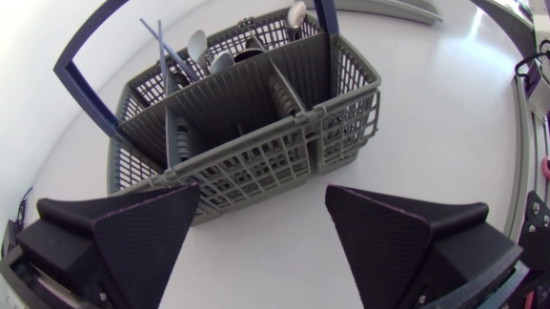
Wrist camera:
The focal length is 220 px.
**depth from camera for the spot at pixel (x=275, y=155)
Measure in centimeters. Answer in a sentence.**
The estimated depth of the spot at pixel (x=275, y=155) from the camera is 15.2cm.

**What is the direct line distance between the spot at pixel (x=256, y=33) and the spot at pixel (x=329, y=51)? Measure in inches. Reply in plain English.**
Straight-line distance, the spot at pixel (x=256, y=33) to the spot at pixel (x=329, y=51): 3.5in.

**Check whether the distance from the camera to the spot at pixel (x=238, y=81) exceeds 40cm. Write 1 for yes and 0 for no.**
0

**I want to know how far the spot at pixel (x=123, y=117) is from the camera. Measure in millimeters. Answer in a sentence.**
The spot at pixel (x=123, y=117) appears at a camera distance of 181mm.

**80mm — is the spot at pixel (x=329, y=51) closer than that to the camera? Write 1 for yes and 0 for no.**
0

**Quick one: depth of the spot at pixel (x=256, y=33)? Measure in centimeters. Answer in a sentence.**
The z-distance from the camera to the spot at pixel (x=256, y=33) is 21.4cm.

